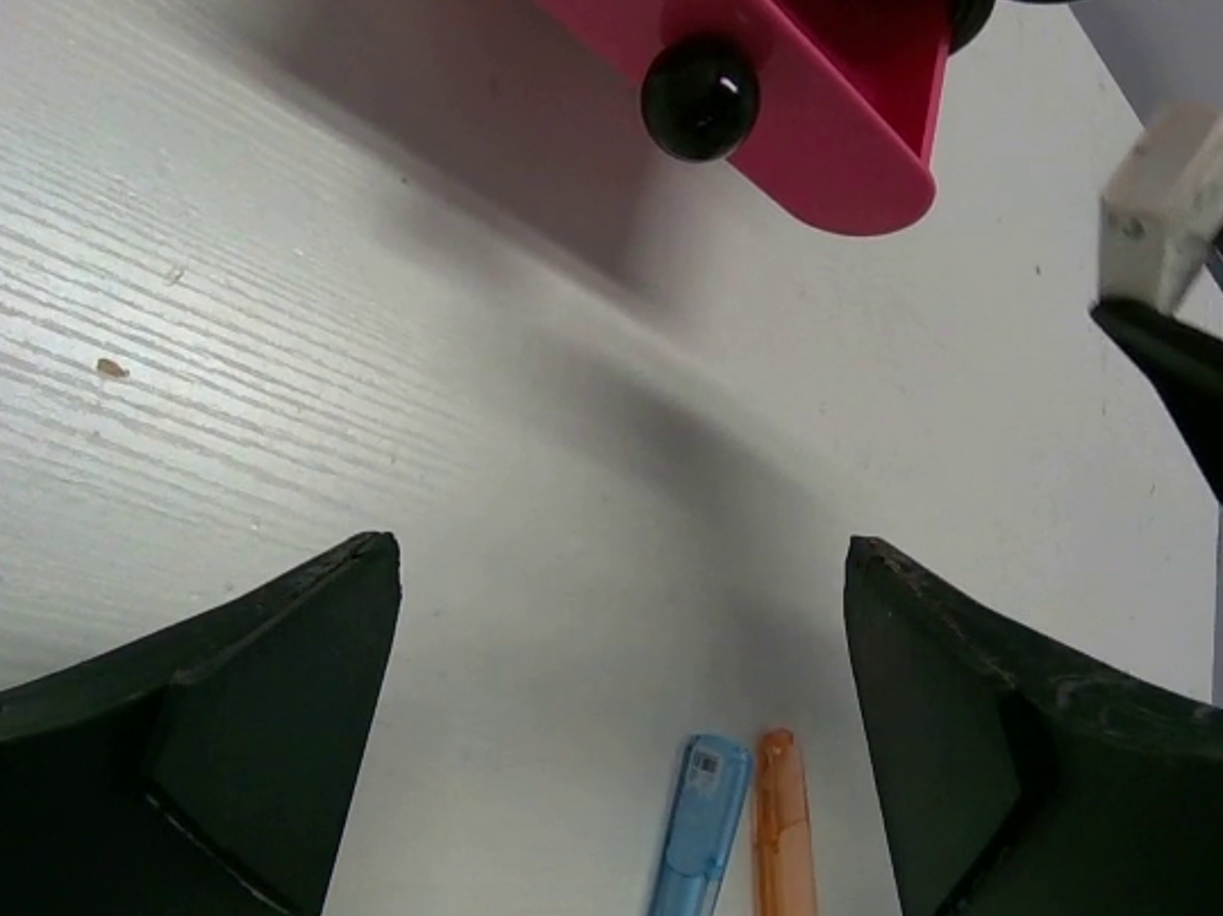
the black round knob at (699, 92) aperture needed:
1.1 inches.
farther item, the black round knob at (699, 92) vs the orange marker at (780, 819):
The orange marker.
